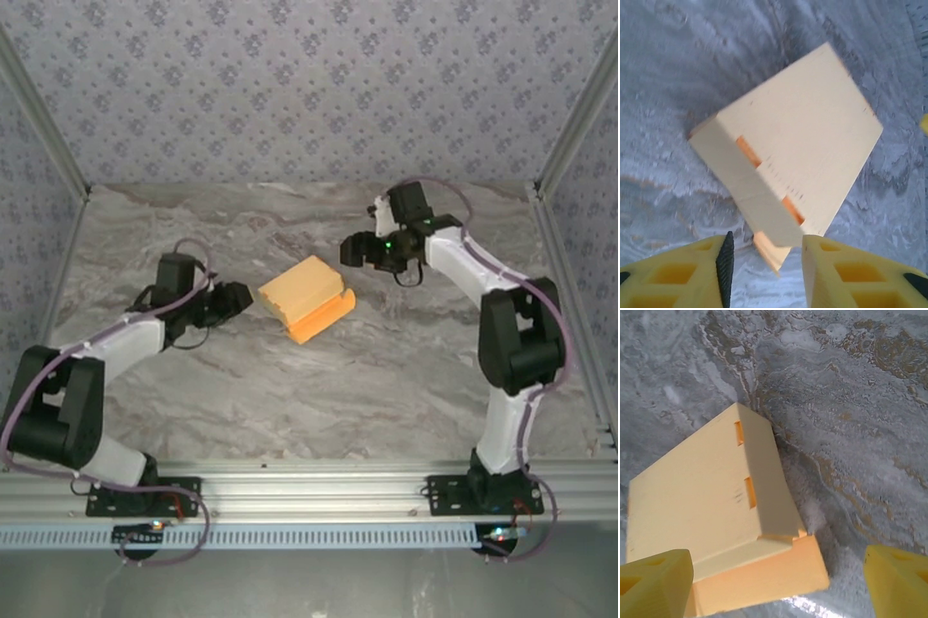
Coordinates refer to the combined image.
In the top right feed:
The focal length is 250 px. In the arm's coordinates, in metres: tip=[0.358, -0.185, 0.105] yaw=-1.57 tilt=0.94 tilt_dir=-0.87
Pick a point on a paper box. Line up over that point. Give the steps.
Paper box: at (804, 136)
Going straight down, the gripper lands at: (660, 221)
Gap right in the picture ~ 0.074 m
Gap up in the picture ~ 0.056 m
Picture right, in the arm's axes = (cos(yaw), sin(yaw)) = (cos(-1.57), sin(-1.57)) = (0.001, -1.000)
Picture up, in the arm's axes = (-sin(yaw), cos(yaw)) = (1.000, 0.001)
Move = gap right * picture right + gap up * picture up = 0.074 * (0.001, -1.000) + 0.056 * (1.000, 0.001) = (0.056, -0.074) m
Goal = tip + move = (0.358, -0.185) + (0.056, -0.074) = (0.414, -0.259) m
Length of the move = sqrt(0.056**2 + (-0.074)**2) = 0.093 m
Lined up to begin with (within 0.02 m)? 0.093 >= 0.02, so no
